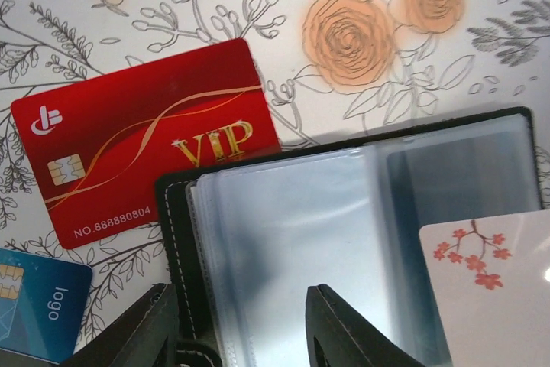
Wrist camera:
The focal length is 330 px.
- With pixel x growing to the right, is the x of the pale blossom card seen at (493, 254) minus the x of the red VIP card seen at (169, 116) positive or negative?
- Positive
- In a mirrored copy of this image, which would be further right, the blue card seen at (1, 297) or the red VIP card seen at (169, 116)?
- The blue card
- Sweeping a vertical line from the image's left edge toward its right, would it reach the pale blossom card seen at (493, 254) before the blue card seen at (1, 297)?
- No
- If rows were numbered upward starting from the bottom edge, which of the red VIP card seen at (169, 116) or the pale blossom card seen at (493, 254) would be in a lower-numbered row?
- The pale blossom card
